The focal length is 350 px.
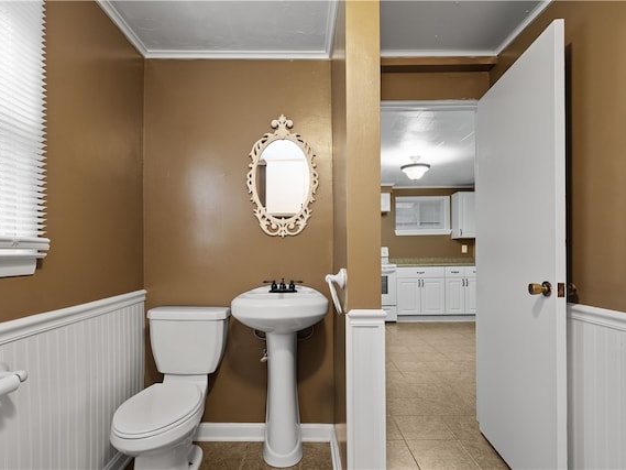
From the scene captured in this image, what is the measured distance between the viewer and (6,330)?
1.12m

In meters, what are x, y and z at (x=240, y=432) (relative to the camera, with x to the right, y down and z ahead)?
(-0.45, 1.21, 2.14)

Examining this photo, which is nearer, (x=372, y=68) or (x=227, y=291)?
(x=372, y=68)

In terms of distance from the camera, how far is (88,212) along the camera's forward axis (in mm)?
1564

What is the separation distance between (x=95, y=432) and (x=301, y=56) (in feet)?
7.54

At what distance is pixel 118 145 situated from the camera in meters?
1.83

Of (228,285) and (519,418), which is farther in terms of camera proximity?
(228,285)

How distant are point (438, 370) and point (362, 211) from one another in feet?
8.64

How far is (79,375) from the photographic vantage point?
4.84ft

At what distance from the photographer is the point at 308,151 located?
2186 mm

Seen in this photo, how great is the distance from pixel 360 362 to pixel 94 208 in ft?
4.52

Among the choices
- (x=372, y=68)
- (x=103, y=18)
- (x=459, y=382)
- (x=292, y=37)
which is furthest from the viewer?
(x=459, y=382)

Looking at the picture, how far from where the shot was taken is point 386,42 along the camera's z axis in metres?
2.07

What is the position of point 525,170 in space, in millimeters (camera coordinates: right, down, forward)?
(985, -302, 1659)

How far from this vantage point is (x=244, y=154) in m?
2.19

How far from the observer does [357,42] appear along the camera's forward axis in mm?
1331

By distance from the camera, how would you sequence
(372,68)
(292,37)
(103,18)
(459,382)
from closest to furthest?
1. (372,68)
2. (103,18)
3. (292,37)
4. (459,382)

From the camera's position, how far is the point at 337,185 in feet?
6.05

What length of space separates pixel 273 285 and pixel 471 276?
181 inches

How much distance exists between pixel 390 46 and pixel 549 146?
1120mm

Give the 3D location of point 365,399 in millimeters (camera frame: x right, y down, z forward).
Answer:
(198, 620, 1331)

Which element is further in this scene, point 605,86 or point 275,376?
point 275,376

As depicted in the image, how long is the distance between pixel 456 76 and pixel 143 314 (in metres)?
2.46
